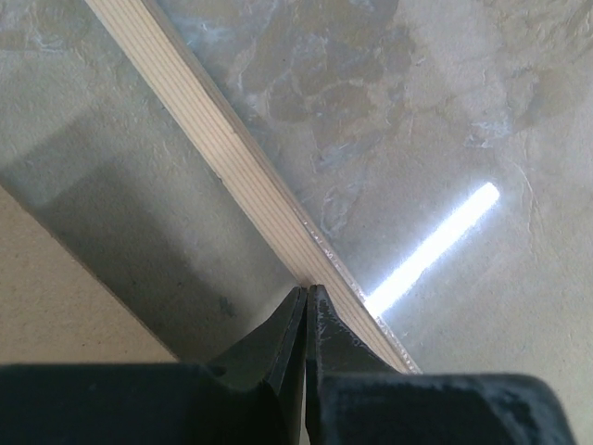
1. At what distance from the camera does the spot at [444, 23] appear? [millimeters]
164
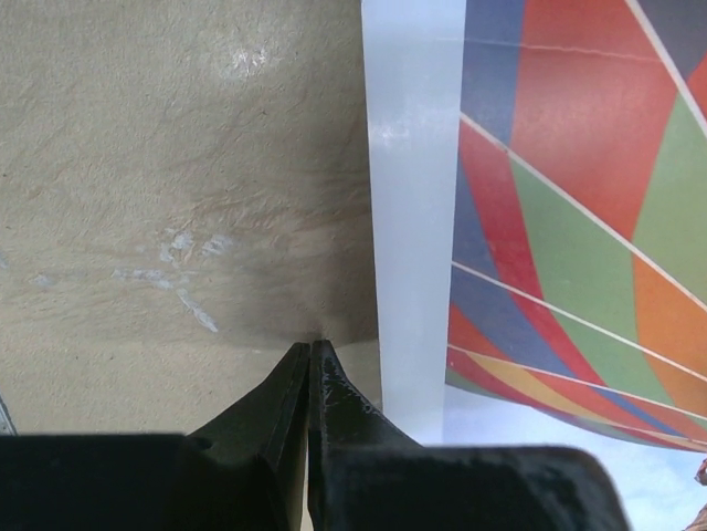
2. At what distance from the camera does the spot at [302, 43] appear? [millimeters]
114
